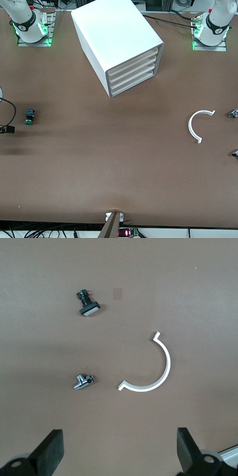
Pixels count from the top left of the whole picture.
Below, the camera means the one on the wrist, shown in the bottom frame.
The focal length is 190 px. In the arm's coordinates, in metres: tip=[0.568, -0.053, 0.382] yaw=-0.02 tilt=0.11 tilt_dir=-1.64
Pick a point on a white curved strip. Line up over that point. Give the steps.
White curved strip: pixel (167, 364)
Going straight down, the gripper lands at: (130, 355)
Offset right in the image ≈ 0.103 m
Offset up in the image ≈ -0.028 m
Image right, in the arm's axes = (cos(yaw), sin(yaw)) = (cos(-0.02), sin(-0.02)) = (1.000, -0.020)
Image up, in the arm's axes = (-sin(yaw), cos(yaw)) = (0.020, 1.000)
Move = offset right * image right + offset up * image up = 0.103 * (1.000, -0.020) + (-0.028) * (0.020, 1.000) = (0.102, -0.030) m
New position = tip + move = (0.568, -0.053) + (0.102, -0.030) = (0.670, -0.083) m
Length of the move = sqrt(0.102^2 + (-0.030)^2) = 0.106 m
Lined up to begin with (within 0.02 m)? 0.106 >= 0.02, so no
